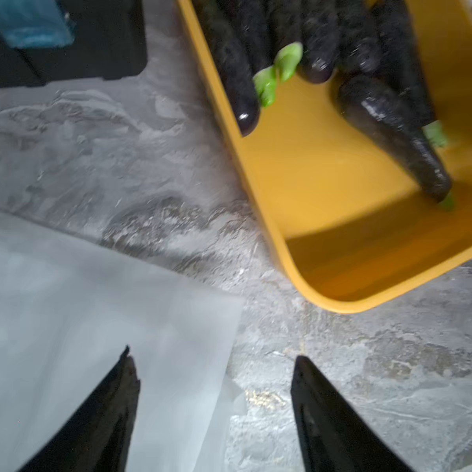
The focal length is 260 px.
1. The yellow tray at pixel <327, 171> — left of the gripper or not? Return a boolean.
False
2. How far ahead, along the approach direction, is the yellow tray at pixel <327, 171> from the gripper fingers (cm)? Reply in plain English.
In the gripper's forward direction, the gap from the tips to the yellow tray at pixel <327, 171> measures 20.6 cm.
